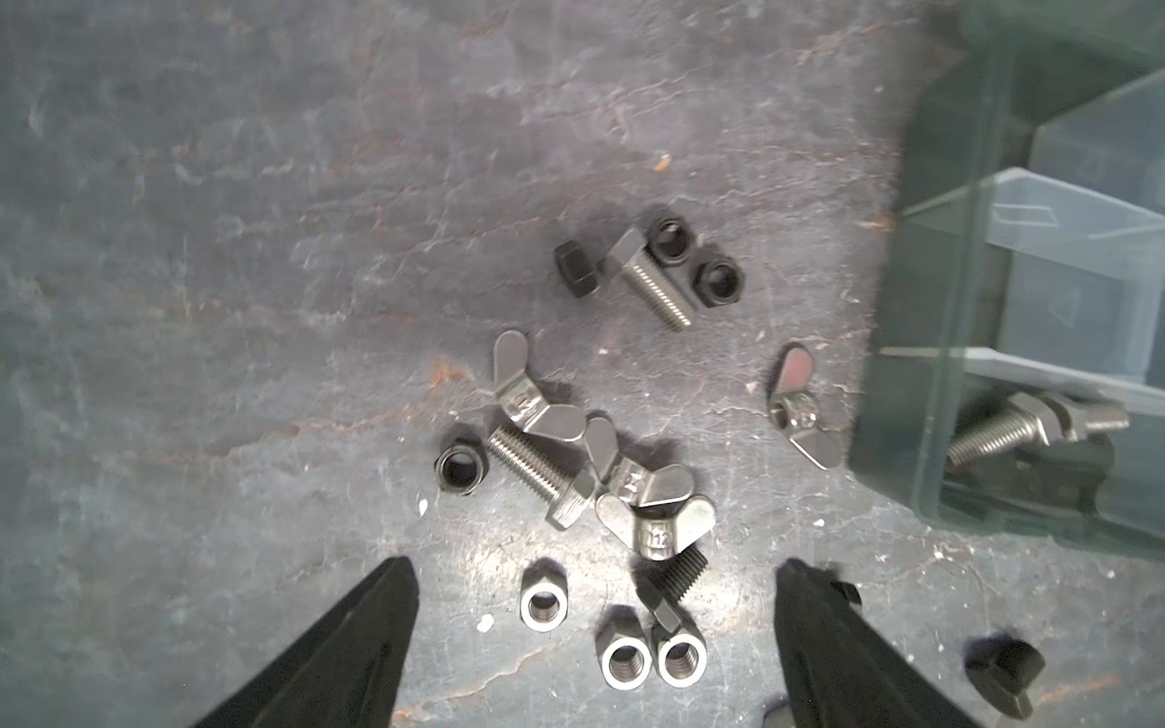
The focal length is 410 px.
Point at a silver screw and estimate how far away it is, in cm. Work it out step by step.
Pixel: (628, 259)
Edges: (616, 243), (693, 320)
Span in pixels = sqrt((693 - 616)^2 + (320 - 243)^2) = 109 px
Actual span: about 4.9 cm
Depth = focal length * actual span / span in pixels = 410 * 4.9 / 109 = 18.4 cm
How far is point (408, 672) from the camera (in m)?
0.189
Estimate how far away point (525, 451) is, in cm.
18.0
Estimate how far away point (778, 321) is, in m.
0.206
